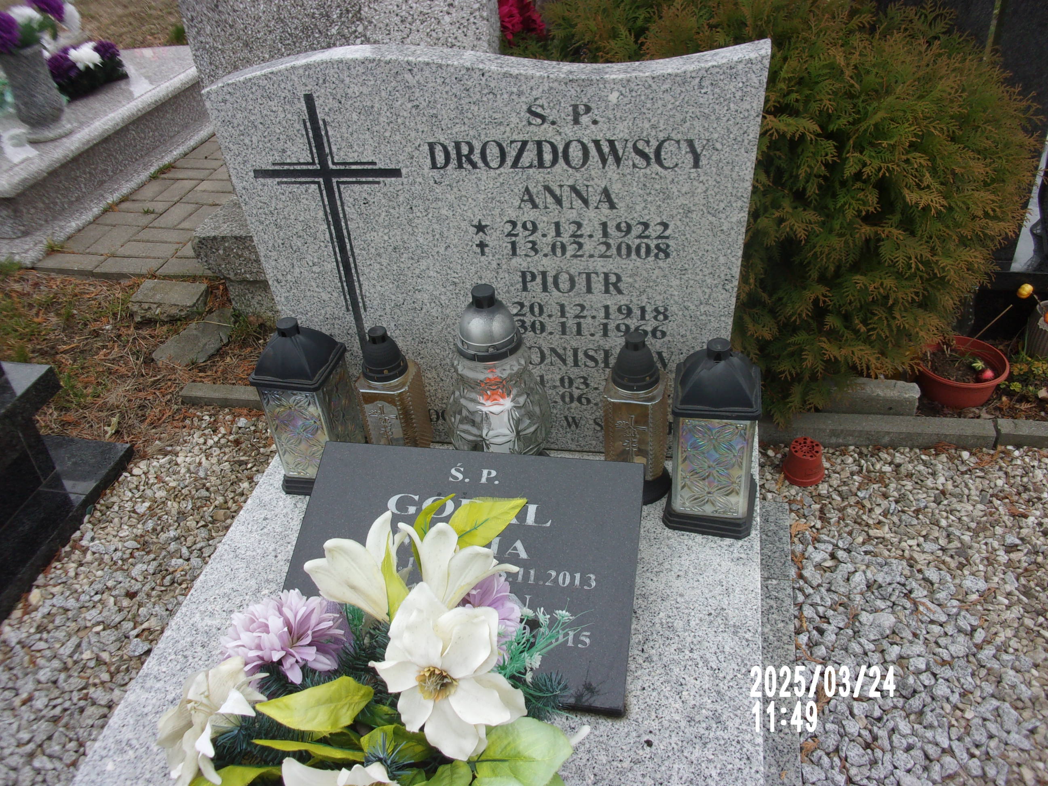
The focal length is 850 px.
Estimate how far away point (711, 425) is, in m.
1.204
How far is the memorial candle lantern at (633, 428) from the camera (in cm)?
136.1
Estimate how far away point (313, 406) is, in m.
1.379
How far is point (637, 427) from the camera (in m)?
1.302
